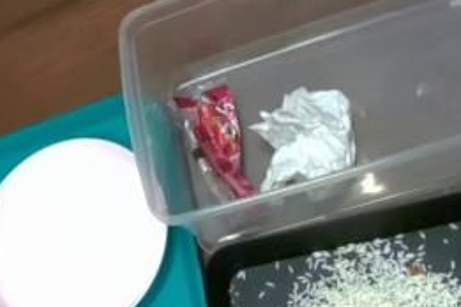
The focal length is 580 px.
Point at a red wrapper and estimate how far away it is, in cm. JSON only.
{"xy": [207, 110], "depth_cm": 49.9}
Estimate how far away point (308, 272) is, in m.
0.456
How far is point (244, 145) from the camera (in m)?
0.496
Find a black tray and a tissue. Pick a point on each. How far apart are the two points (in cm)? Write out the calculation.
Black tray: at (460, 223), depth ≈ 43.4 cm
Tissue: at (306, 127), depth ≈ 43.5 cm
Gap in the image plane ≈ 13.7 cm
Depth gap = 43.5 - 43.4 = 0.1 cm
Distance = √(gap in the image plane² + depth gap²) = √(13.7² + 0.1²) = 13.7 cm
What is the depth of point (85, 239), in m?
0.515
